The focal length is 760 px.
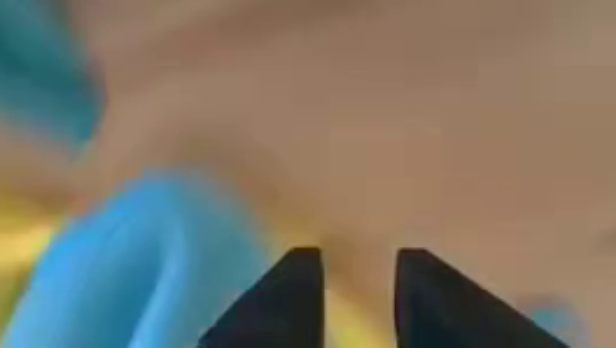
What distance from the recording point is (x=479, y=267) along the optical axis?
0.24 m

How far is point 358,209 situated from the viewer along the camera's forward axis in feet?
0.76

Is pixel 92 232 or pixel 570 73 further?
pixel 570 73

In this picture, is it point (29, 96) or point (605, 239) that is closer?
point (29, 96)

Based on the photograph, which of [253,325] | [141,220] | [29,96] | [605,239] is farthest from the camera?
[605,239]

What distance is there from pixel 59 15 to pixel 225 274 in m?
0.09

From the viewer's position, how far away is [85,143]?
0.23m

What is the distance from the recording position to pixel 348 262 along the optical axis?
0.24 metres

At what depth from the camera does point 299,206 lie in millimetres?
232

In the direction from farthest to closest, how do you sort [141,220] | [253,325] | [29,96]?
[29,96] → [141,220] → [253,325]

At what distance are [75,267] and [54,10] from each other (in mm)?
74

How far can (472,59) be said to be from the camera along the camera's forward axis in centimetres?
21.8

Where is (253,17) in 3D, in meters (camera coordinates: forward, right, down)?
(0.214, -0.016, -0.044)

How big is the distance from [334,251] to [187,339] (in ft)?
0.21

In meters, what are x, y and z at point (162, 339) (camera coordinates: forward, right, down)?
(0.183, -0.035, 0.040)

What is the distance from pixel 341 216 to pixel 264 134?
3.5 cm

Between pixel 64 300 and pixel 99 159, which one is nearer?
pixel 64 300

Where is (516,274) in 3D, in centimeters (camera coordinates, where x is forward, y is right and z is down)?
(24.0, 6.6, 3.1)

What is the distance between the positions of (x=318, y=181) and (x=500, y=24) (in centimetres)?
7.0

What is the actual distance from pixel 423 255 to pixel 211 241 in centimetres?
9.9

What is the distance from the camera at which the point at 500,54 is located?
218 millimetres

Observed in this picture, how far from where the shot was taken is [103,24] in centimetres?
21.4

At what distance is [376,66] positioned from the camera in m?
0.22
